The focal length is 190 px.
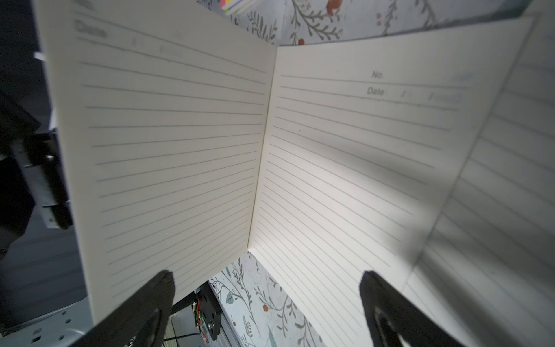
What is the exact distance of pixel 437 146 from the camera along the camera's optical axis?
9.4 cm

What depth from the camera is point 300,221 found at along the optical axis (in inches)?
6.52

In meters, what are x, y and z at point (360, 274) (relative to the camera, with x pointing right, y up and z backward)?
(0.061, -0.065, -0.129)

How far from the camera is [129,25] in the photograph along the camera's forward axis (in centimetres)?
8.9

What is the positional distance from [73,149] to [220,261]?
0.148 meters

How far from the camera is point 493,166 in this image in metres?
0.080

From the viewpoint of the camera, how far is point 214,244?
6.99 inches

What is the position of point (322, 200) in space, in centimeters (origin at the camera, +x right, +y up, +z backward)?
(4.1, -2.1, -14.7)

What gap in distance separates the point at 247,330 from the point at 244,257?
0.095 meters

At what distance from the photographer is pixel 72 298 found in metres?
0.537

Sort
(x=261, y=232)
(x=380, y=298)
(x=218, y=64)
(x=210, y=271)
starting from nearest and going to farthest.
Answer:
(x=380, y=298) < (x=218, y=64) < (x=210, y=271) < (x=261, y=232)

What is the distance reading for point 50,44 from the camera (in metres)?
0.073

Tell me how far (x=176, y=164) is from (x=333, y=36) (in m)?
0.130

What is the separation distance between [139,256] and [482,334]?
18.4 centimetres

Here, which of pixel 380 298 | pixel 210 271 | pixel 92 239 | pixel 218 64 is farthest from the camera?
pixel 210 271

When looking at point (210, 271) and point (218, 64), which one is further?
point (210, 271)

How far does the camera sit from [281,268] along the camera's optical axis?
0.191 meters

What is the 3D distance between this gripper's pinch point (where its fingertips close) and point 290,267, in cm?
9.4

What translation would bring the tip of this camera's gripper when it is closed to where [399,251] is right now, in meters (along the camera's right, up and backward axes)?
(0.074, 0.007, -0.015)

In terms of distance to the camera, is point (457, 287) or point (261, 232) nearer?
point (457, 287)

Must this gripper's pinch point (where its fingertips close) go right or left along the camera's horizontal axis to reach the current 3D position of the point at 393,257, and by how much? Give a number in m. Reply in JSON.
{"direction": "right", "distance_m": 0.072}

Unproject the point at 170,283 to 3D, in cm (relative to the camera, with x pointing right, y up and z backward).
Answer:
(-4.7, -5.1, -9.4)

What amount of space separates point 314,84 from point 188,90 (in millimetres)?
87

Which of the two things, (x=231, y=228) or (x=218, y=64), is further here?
(x=231, y=228)

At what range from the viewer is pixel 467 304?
90mm

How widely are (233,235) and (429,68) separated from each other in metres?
0.187

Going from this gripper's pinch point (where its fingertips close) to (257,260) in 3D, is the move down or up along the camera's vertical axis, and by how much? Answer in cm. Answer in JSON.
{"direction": "down", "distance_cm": 4.6}
